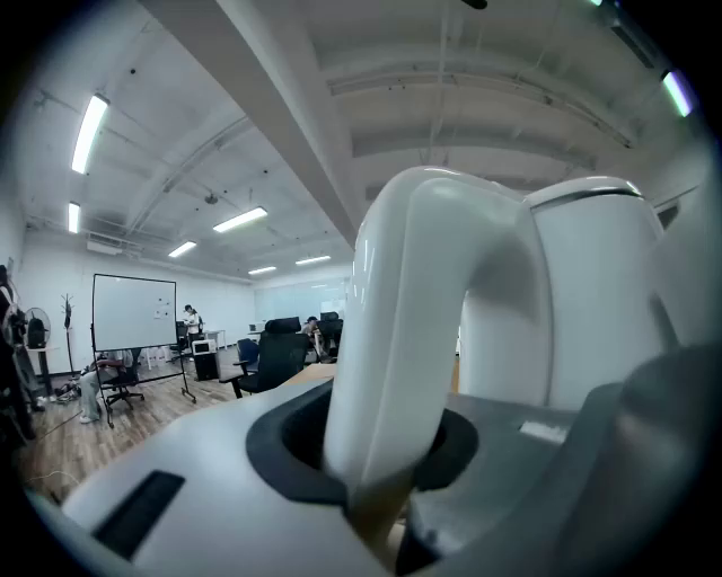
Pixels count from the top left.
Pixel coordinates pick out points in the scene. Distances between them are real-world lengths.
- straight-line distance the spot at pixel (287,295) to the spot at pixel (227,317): 2.47 metres
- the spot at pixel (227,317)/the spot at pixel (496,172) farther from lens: the spot at pixel (227,317)
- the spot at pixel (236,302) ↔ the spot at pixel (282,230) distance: 3.49 metres
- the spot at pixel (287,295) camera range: 6.18 metres
